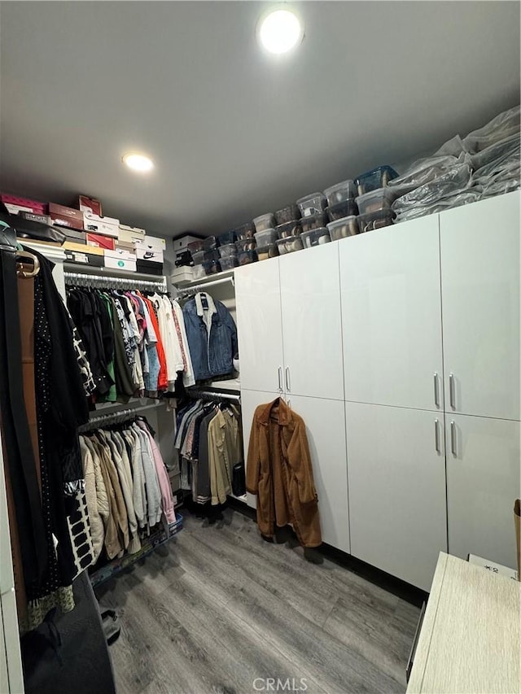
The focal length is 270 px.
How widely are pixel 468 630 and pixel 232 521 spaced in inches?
78.1

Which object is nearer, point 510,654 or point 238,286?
point 510,654

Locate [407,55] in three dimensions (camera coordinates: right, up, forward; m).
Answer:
(0.58, 1.15, 1.05)

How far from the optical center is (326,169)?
5.88ft

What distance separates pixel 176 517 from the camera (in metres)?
2.41

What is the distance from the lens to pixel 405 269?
57.5 inches

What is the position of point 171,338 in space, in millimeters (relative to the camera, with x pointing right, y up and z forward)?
(-720, 72, 2148)

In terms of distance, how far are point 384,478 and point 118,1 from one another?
2.35 m

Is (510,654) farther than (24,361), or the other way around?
(24,361)

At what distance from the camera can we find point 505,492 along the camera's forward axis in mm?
1263

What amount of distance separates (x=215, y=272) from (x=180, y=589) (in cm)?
242

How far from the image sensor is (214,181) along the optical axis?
1854mm

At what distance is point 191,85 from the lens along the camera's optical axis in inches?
44.1

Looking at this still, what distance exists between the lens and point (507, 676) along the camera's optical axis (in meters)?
0.68

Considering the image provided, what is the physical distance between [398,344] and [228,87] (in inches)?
58.4

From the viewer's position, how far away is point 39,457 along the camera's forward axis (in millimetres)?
992

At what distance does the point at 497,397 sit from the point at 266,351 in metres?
1.38

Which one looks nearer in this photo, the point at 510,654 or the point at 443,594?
the point at 510,654

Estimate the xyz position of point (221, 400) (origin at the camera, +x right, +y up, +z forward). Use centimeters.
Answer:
(-38, -52, 259)

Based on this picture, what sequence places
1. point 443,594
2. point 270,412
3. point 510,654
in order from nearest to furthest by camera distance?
point 510,654
point 443,594
point 270,412

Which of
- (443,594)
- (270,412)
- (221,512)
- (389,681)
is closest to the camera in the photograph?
(443,594)

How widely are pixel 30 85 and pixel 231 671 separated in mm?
2753

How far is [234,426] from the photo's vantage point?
2.46m
